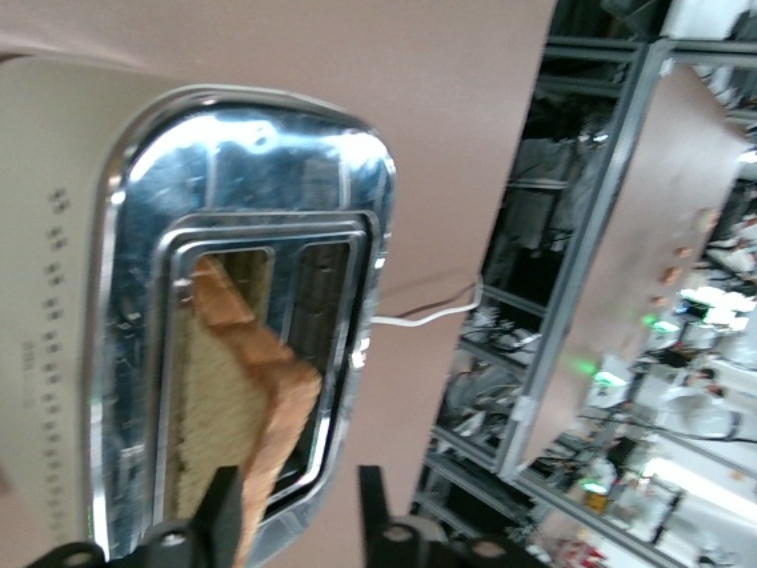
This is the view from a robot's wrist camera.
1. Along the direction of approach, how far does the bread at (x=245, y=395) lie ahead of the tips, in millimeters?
6 millimeters
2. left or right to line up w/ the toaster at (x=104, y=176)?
left
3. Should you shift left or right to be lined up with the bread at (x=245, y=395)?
left
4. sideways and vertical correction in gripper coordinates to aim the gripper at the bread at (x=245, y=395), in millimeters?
left 18 millimeters, then up 30 millimeters
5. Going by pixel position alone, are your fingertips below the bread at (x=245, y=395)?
yes
